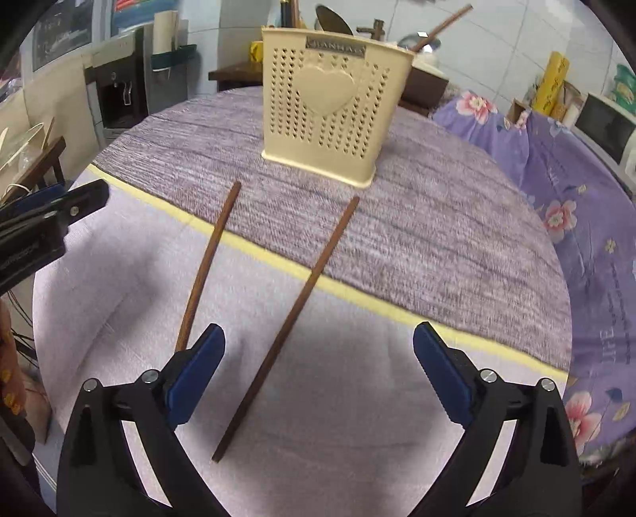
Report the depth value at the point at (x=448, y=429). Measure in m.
Approximately 0.116 m
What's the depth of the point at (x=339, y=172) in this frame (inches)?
Approximately 9.9 in
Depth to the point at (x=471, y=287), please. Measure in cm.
Approximately 19.4 cm
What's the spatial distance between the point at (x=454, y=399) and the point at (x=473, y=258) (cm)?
Approximately 19.3 cm
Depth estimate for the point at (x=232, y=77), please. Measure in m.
Approximately 0.658 m
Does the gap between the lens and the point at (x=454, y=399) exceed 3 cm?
Yes
